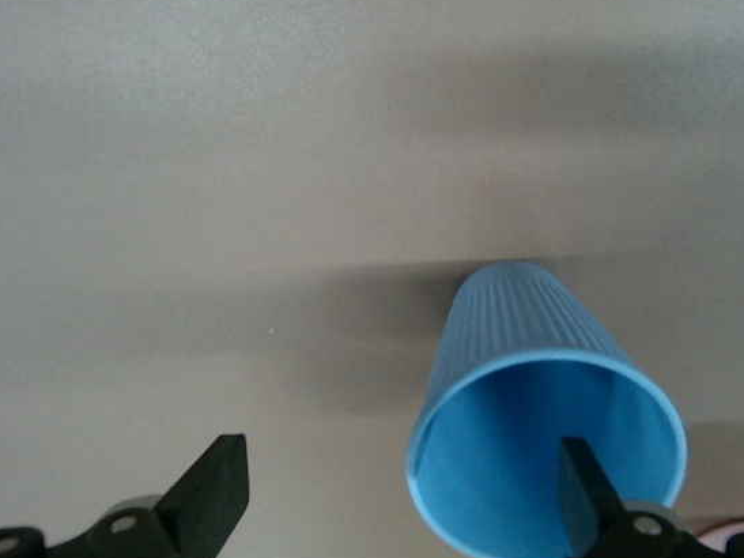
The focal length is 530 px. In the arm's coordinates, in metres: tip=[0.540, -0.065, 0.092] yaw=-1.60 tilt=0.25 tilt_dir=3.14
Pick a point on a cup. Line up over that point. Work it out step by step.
Cup: at (465, 459)
Spot straight below the gripper: (412, 332)
Error right in the picture ≈ 0.022 m
Error up in the picture ≈ -0.017 m
Picture right, in the arm's axes = (cos(yaw), sin(yaw)) = (cos(-1.60), sin(-1.60)) = (-0.029, -1.000)
Picture up, in the arm's axes = (-sin(yaw), cos(yaw)) = (1.000, -0.029)
Move = error right * picture right + error up * picture up = 0.022 * (-0.029, -1.000) + (-0.017) * (1.000, -0.029) = (-0.018, -0.022) m
Goal = tip + move = (0.540, -0.065) + (-0.018, -0.022) = (0.522, -0.087) m
Length of the move = sqrt((-0.018)^2 + (-0.022)^2) = 0.028 m
Lined up already (within 0.02 m)? 0.028 >= 0.02, so no
